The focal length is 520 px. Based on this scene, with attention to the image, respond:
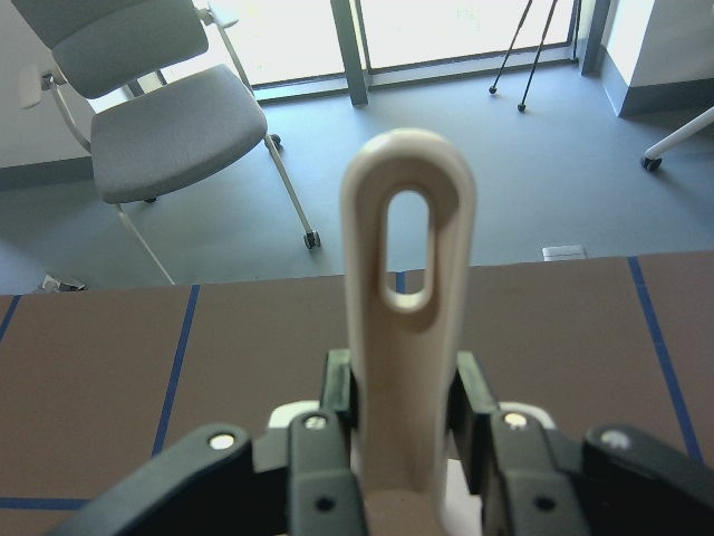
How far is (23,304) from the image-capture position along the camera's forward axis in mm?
614

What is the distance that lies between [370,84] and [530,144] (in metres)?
0.742

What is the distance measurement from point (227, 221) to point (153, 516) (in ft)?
5.585

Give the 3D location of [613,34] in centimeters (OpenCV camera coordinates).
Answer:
(88.3, -81.7, 180.9)

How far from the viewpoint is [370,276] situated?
0.124m

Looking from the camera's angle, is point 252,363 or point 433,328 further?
point 252,363

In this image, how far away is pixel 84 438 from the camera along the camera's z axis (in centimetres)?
50.0

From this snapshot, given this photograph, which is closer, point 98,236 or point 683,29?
point 683,29

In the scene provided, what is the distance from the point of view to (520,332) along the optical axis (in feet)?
1.643

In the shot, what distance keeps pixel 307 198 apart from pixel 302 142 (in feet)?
1.034

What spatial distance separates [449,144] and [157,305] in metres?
0.537

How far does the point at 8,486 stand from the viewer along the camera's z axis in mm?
483

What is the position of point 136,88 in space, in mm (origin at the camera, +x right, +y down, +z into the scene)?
(-701, -553, 1606)

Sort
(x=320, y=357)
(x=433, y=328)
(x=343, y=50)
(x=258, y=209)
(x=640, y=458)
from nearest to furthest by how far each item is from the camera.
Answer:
(x=640, y=458), (x=433, y=328), (x=320, y=357), (x=258, y=209), (x=343, y=50)

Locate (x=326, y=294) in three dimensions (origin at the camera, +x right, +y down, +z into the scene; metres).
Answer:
(-0.038, 0.030, 0.554)

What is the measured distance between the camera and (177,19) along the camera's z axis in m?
1.274

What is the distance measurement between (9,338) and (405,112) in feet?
5.399

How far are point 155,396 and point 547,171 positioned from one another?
1.457m

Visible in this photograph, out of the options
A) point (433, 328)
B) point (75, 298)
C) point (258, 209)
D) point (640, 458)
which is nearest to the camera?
point (640, 458)

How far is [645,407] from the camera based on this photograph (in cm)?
43.9

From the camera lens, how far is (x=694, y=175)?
1.526 m

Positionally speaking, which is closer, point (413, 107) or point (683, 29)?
point (683, 29)

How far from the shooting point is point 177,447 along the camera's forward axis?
0.313 feet
